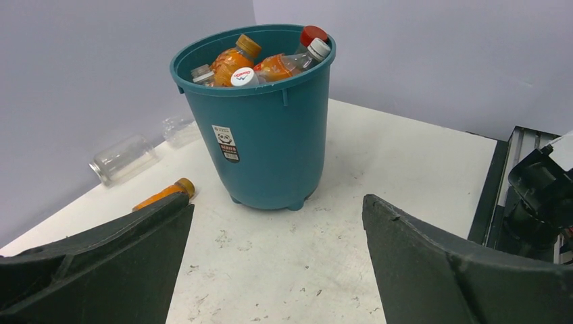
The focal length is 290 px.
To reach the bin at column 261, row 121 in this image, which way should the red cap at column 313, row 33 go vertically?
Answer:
down
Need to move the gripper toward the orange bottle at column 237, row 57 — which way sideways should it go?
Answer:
left
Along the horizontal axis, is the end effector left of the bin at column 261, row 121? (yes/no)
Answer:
No.
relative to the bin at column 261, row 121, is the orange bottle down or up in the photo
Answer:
up
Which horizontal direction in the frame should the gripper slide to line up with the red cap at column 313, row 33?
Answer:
right
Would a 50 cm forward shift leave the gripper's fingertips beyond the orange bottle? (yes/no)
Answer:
Yes.
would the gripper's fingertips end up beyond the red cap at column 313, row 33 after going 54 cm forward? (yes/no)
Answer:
Yes.
